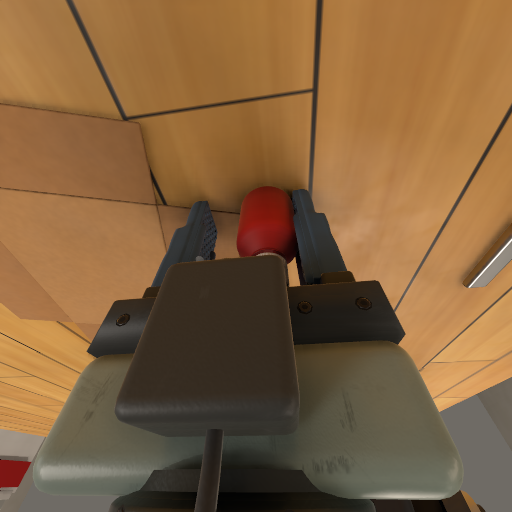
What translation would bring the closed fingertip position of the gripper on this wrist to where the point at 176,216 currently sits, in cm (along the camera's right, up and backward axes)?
(-5.4, -0.2, -0.2)

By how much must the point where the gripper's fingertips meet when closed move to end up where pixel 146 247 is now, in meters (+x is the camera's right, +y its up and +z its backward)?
(-0.086, -0.024, -0.023)

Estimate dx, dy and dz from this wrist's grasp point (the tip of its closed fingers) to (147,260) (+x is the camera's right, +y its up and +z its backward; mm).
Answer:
(-91, -34, -33)

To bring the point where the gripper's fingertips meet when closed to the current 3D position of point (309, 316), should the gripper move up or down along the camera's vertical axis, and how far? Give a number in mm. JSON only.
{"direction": "down", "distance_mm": 49}

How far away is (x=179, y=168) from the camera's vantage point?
13.6 cm

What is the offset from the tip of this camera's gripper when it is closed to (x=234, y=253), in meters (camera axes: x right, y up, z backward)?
(-0.015, -0.029, -0.028)

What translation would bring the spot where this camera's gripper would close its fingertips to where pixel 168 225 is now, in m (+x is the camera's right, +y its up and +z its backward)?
(-0.062, -0.008, -0.008)

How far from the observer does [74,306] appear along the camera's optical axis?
239 millimetres

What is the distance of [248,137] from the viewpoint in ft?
0.403

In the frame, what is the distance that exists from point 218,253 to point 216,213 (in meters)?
0.039

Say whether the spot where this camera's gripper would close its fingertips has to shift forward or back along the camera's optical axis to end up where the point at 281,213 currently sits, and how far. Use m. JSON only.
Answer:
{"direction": "back", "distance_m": 0.035}

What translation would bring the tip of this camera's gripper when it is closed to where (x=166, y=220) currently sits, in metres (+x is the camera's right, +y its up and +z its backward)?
(-0.063, -0.005, -0.005)

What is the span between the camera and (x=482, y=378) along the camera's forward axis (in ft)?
1.311

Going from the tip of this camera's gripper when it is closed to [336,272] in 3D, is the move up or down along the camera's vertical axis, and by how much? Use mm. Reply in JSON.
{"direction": "down", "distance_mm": 37}

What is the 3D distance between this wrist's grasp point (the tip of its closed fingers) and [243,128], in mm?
53

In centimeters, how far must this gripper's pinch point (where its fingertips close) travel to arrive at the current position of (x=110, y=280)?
15.5

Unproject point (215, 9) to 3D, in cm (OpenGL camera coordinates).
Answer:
(-1.7, 10.1, -9.0)

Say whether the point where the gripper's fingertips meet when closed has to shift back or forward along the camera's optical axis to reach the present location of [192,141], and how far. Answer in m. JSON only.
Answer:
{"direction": "back", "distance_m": 0.031}

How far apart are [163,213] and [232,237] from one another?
2.06 inches
